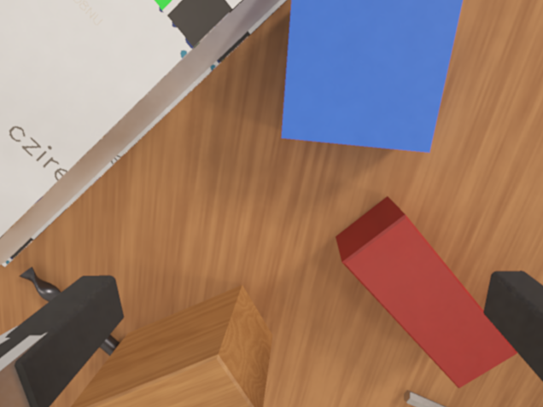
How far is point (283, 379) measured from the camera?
0.180 meters

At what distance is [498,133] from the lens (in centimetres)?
12.7

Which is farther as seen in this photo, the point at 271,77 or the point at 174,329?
the point at 174,329

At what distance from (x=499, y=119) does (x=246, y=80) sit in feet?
0.372

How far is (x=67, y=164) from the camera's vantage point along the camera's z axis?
4.56 inches

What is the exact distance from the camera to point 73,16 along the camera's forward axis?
0.331 feet

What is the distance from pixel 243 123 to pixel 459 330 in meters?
0.133

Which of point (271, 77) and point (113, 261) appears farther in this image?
point (113, 261)

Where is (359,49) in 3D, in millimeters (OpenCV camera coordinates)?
(29, -50, 97)

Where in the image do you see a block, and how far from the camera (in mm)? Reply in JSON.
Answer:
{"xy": [368, 70], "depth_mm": 99}

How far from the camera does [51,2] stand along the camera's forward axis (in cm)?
10.0

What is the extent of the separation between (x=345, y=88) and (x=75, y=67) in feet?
0.287

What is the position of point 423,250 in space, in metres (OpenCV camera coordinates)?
(0.062, 0.019, 0.118)

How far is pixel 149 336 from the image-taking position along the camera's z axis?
0.527ft

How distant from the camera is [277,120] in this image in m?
0.136

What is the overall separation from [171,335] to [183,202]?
0.063 meters

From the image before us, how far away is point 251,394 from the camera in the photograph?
126 millimetres
